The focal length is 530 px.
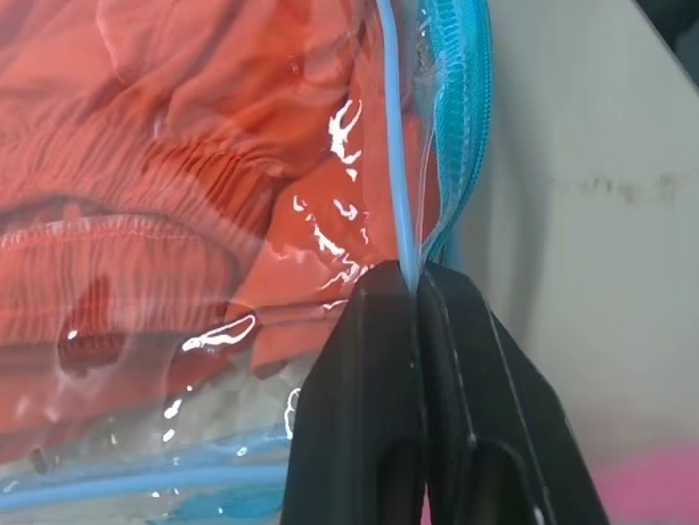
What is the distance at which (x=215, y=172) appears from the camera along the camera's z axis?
0.14 m

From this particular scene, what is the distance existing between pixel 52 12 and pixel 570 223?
7.11 inches

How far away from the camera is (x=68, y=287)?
13.7 cm

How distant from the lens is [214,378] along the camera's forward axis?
0.14 metres

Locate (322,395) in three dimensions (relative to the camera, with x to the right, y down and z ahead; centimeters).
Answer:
(-0.3, 1.6, 6.5)

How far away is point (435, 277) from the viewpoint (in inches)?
3.25

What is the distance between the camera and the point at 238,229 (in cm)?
13.8

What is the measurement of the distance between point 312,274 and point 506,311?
0.239 feet

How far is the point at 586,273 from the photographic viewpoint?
16.4 cm

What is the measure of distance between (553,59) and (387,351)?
0.17 m

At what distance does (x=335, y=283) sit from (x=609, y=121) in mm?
119

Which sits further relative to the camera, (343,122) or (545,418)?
(343,122)

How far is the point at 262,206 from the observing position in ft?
0.46

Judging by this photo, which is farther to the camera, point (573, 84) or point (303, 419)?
point (573, 84)

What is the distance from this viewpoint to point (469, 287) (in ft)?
0.26

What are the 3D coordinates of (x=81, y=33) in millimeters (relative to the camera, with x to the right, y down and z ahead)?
(-81, -70, 159)

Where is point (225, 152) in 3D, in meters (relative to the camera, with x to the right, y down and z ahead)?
(-0.033, -0.030, 0.142)

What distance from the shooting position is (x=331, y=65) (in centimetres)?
15.0

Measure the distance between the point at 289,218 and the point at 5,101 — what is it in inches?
3.68

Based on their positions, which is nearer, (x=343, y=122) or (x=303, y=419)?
(x=303, y=419)
